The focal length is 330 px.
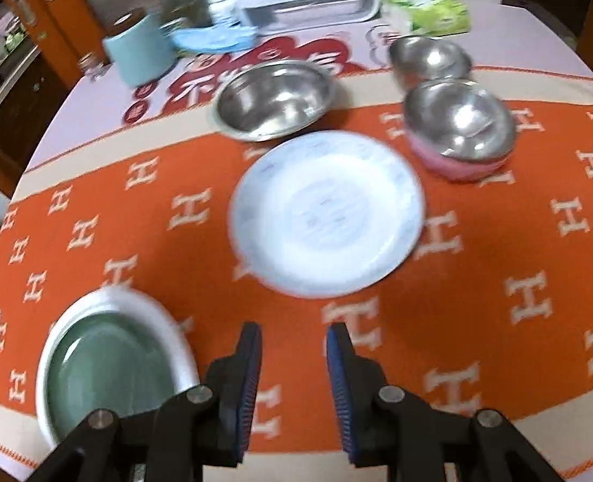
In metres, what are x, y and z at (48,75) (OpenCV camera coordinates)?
(-1.293, -0.873, 1.192)

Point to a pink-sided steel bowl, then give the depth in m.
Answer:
[459, 128], 0.305 m

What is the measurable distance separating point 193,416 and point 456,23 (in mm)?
617

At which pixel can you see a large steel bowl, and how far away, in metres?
(273, 101), 0.404 metres

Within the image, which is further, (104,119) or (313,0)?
(104,119)

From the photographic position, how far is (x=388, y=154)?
0.31m

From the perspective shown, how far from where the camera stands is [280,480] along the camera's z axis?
221mm

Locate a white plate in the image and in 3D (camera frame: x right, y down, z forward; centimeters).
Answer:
(327, 211), at (3.1, -2.8, 32.0)

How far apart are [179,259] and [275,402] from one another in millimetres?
178

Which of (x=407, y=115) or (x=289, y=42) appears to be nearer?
(x=407, y=115)

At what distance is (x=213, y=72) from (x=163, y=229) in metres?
0.31

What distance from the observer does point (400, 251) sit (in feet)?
0.88

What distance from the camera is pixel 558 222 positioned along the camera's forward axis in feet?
0.89

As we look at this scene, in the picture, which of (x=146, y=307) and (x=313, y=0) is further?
(x=313, y=0)

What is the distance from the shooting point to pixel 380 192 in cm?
31.5

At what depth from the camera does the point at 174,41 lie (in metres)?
0.52

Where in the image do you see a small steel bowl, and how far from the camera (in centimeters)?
[430, 58], 35.8 centimeters

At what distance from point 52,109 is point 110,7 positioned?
3.611 feet

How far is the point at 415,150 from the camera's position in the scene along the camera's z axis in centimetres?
29.4

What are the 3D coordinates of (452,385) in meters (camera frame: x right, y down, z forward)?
(0.130, 0.120, 0.233)

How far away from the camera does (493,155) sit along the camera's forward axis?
9.90 inches
